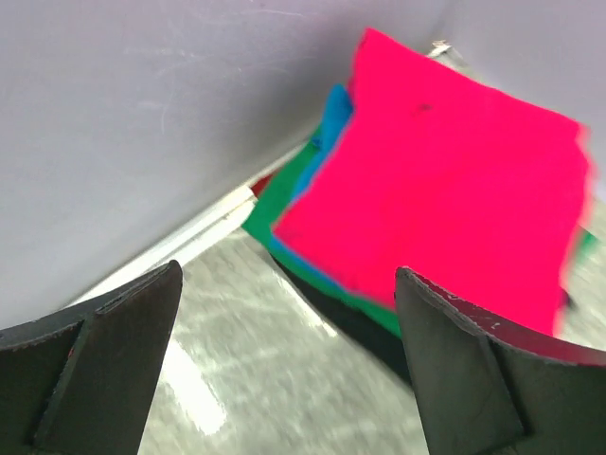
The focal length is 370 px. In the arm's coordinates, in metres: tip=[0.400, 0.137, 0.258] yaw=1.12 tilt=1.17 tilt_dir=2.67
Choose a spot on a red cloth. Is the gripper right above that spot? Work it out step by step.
Red cloth: at (470, 201)
Where the gripper would land: (283, 314)
Gap right in the picture ≈ 0.144 m
Gap up in the picture ≈ 0.082 m
Picture right, in the arm's axes = (cos(yaw), sin(yaw)) = (cos(1.12), sin(1.12)) = (0.436, 0.900)
Picture up, in the arm's axes = (-sin(yaw), cos(yaw)) = (-0.900, 0.436)
Move = gap right × picture right + gap up × picture up = 0.144 × (0.436, 0.900) + 0.082 × (-0.900, 0.436) = (-0.011, 0.165) m
Goal = tip + move = (0.400, 0.137) + (-0.011, 0.165) = (0.389, 0.302) m
Distance to move = √((-0.011)² + 0.165²) = 0.165 m
Lined up (within 0.02 m)? 0.165 ≥ 0.02, so no
